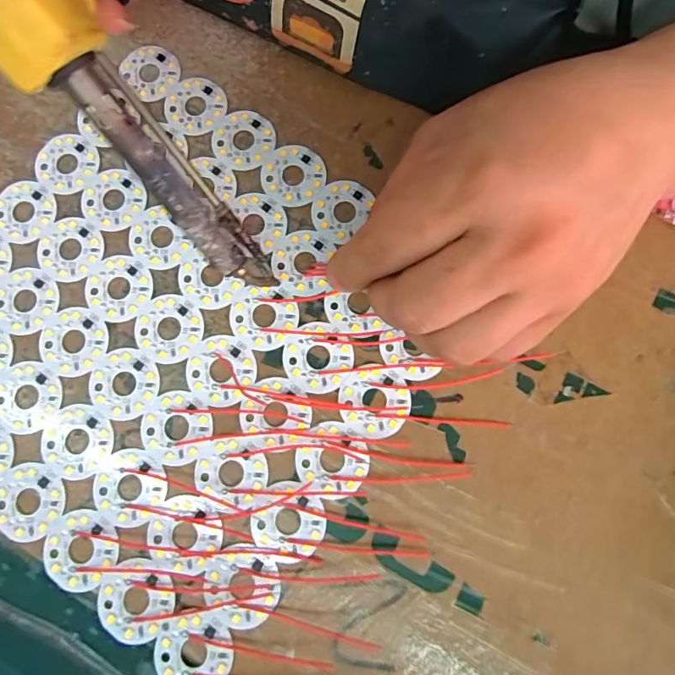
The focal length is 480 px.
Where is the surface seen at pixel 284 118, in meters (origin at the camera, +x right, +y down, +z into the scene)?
(-0.026, -0.109, 0.226)

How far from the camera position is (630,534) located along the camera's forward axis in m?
0.219

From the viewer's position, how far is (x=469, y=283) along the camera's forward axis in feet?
0.508

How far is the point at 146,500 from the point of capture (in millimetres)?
211

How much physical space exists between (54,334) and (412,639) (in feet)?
0.651

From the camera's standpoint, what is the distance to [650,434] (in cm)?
22.4

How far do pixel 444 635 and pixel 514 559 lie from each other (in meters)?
0.041

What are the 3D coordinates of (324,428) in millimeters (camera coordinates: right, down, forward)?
(-6, 38, 216)

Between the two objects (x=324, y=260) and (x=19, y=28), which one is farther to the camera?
(x=324, y=260)

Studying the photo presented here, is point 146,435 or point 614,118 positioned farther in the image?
point 146,435

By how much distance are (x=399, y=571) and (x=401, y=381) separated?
0.076 metres

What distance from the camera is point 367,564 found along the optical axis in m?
0.214

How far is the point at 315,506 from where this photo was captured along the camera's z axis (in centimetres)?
21.4

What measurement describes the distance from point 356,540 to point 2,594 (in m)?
0.150

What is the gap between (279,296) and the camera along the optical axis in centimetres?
21.8

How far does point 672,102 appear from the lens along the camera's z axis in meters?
0.157

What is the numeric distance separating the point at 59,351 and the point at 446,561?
19.0cm

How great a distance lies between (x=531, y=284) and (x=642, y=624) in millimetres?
155

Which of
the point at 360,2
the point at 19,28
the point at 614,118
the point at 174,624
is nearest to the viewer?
the point at 19,28

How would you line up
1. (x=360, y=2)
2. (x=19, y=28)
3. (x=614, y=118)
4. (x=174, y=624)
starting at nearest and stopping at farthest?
1. (x=19, y=28)
2. (x=614, y=118)
3. (x=360, y=2)
4. (x=174, y=624)

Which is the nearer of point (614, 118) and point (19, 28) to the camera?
point (19, 28)

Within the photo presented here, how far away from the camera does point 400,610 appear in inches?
8.41

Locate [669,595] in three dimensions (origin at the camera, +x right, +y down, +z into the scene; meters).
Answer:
(0.132, 0.101, 0.219)
